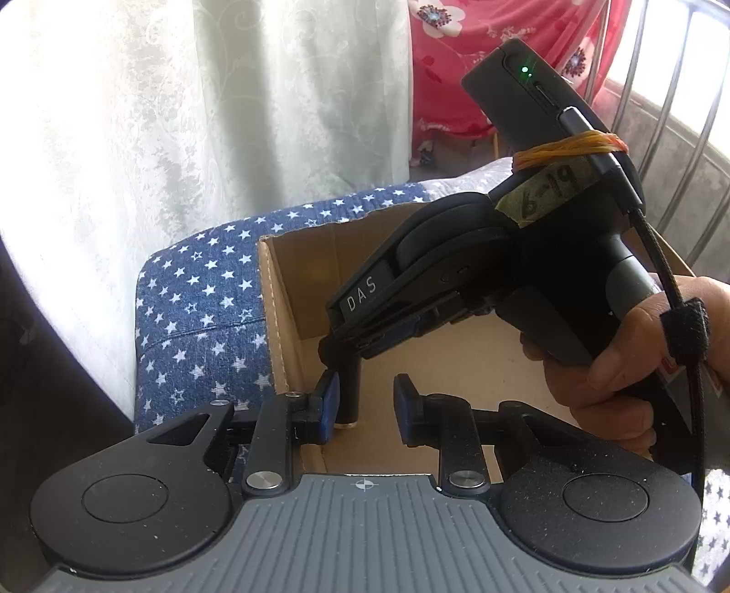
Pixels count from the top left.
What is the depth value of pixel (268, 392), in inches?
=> around 9.9 inches
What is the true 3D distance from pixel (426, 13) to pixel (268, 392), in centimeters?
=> around 135.6 centimeters
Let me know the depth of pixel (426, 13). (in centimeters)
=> around 92.4 centimeters
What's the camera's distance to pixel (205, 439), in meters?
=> around 0.073 meters
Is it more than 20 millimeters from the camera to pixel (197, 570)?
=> yes
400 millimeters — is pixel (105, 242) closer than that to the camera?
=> yes
